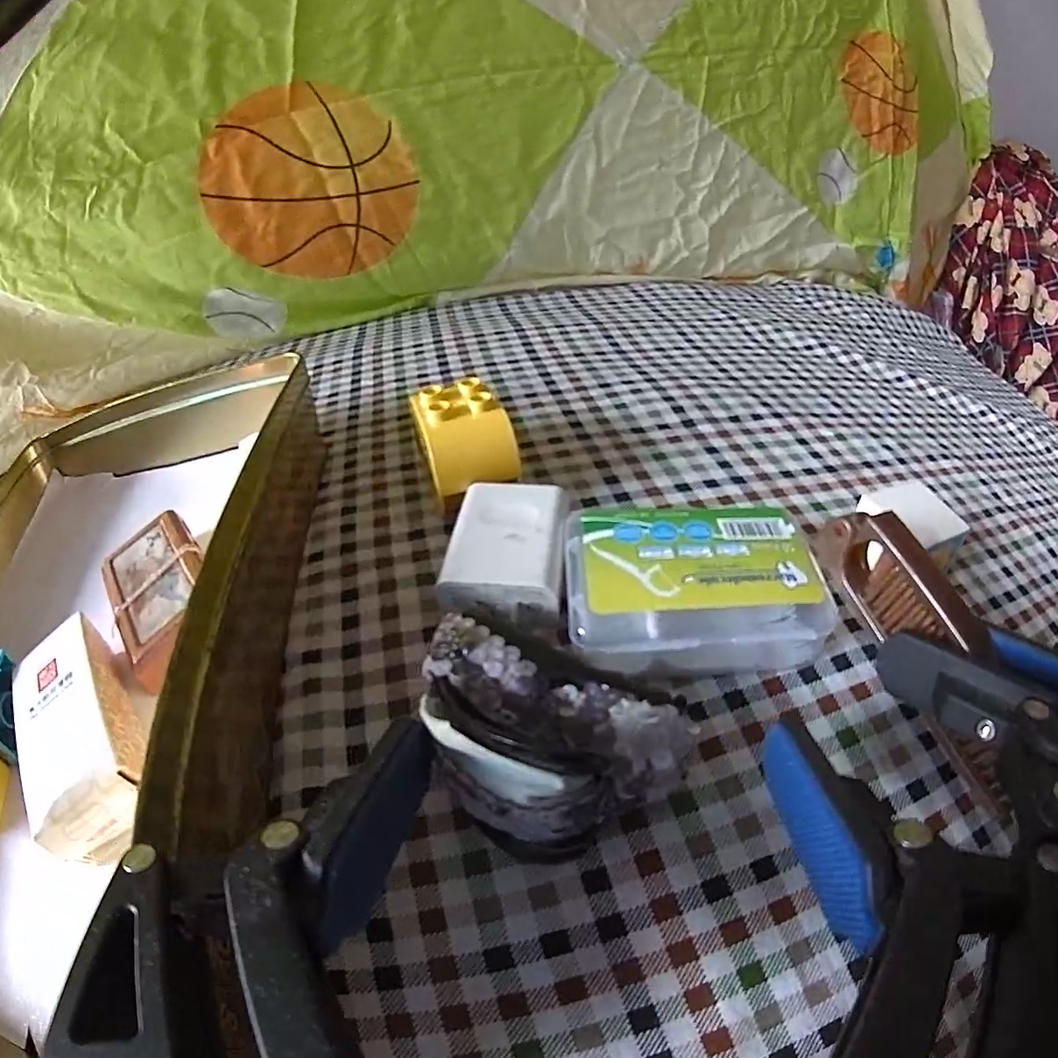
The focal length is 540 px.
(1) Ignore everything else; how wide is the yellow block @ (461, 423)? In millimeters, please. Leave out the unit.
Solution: 33
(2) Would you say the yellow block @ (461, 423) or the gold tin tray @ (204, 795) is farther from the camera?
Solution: yellow block
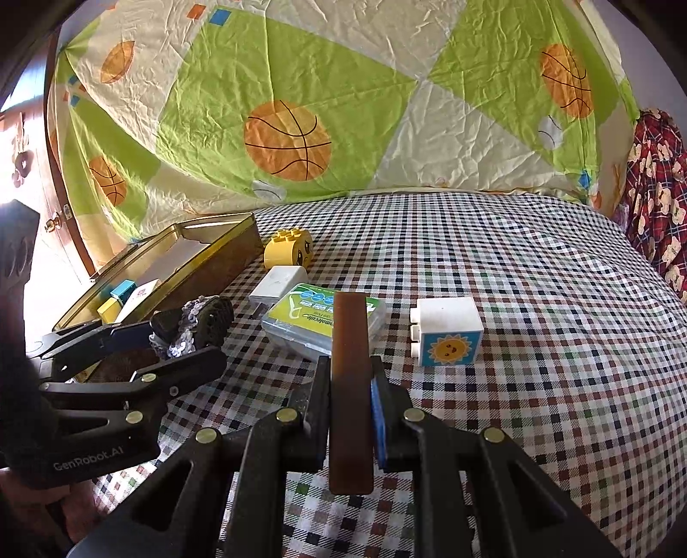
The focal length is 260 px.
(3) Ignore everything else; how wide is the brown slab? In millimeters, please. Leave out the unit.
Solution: 15
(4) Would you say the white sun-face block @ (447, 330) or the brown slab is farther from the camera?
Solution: white sun-face block
